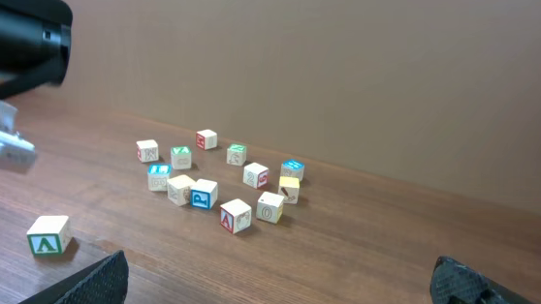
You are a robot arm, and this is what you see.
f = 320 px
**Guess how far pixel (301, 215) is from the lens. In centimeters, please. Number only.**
45.6

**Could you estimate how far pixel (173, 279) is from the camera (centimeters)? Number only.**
32.7

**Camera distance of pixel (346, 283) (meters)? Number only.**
0.343

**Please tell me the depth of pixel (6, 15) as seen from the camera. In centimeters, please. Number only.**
21.9

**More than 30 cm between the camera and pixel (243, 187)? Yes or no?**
yes

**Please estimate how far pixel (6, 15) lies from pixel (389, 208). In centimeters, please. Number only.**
49.6

